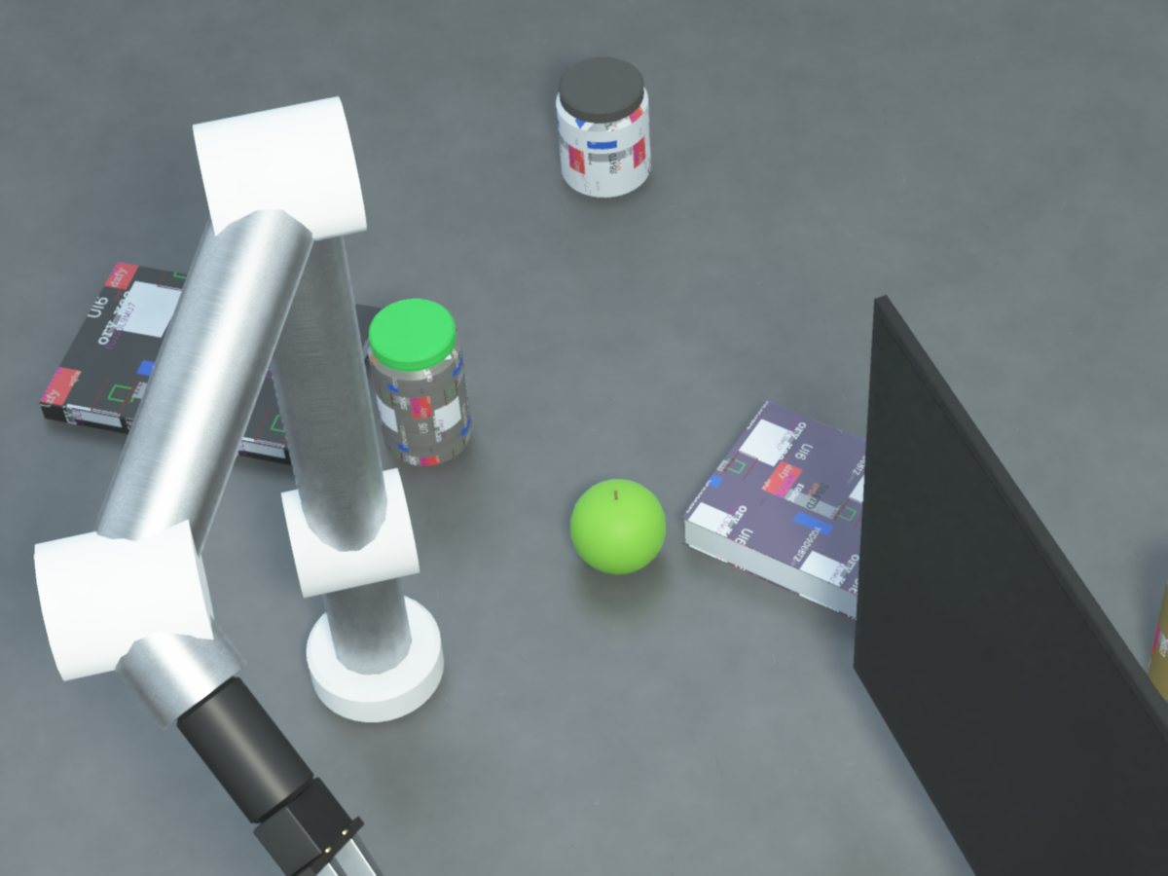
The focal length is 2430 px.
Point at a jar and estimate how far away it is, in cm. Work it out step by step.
Location: (603, 127)
Endpoints: (599, 57), (608, 196)
Span in pixels = sqrt((608 - 599)^2 + (196 - 57)^2) = 139 px
True span ≈ 12.3 cm
Distance = focal length * true span / span in pixels = 2430 * 12.3 / 139 = 215.0 cm
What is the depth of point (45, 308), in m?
2.123
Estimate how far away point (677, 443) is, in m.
1.985
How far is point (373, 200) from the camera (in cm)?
219.0
